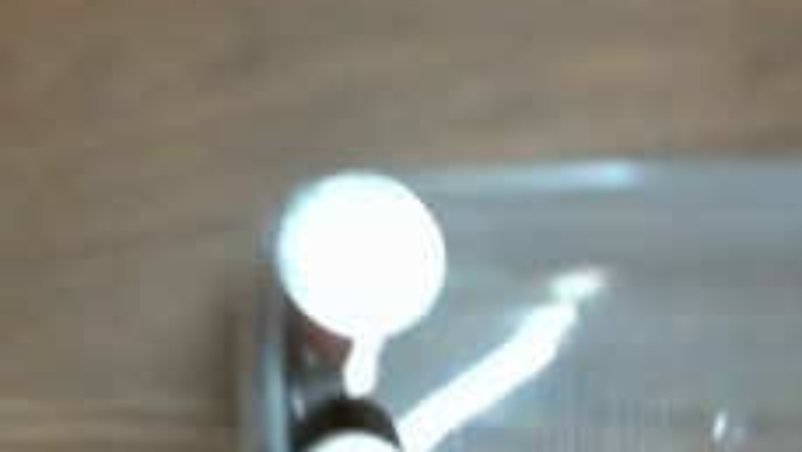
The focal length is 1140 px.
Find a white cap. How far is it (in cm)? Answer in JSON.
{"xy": [358, 233], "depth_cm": 24.3}
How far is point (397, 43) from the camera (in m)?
0.390
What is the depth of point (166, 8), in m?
0.388
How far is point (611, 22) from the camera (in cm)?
39.4
